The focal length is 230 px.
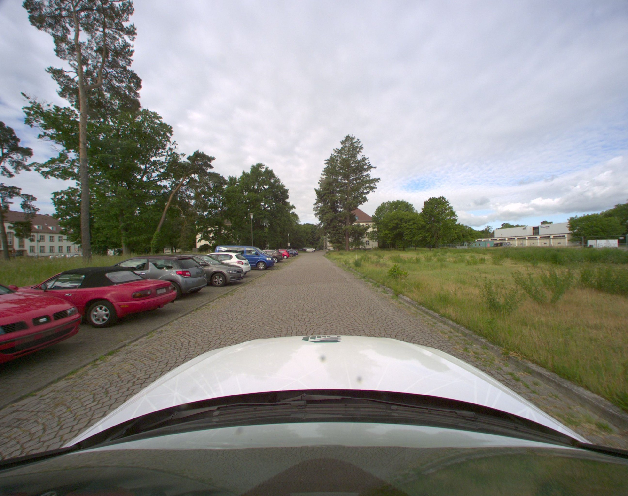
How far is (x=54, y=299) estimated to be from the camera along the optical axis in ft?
12.9

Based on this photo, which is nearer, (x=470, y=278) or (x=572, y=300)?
(x=572, y=300)

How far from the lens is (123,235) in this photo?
37962 millimetres

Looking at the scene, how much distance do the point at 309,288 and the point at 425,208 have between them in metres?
46.3

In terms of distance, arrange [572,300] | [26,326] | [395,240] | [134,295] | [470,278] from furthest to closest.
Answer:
[395,240], [470,278], [572,300], [134,295], [26,326]

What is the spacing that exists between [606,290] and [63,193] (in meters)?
81.2

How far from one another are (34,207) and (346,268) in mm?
53006

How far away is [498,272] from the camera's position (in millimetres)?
12051

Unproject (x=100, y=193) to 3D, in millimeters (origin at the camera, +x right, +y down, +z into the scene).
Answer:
(-32203, -7730, 34677)

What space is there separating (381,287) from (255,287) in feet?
17.3

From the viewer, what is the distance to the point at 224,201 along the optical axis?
57369 mm

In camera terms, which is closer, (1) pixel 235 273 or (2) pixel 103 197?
(1) pixel 235 273

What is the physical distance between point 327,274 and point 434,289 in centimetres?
718

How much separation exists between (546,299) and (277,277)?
11.0 metres

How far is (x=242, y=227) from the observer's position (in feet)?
193

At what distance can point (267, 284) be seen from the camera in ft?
35.5

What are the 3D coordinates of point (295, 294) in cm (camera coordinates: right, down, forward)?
(-78, 159, 799)

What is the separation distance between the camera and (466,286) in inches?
314

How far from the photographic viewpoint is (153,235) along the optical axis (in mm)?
39501

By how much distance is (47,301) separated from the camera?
3853mm

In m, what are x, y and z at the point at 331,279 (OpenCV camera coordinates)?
(0.64, 1.63, 11.70)

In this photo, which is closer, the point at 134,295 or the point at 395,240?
the point at 134,295

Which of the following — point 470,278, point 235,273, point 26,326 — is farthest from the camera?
point 235,273
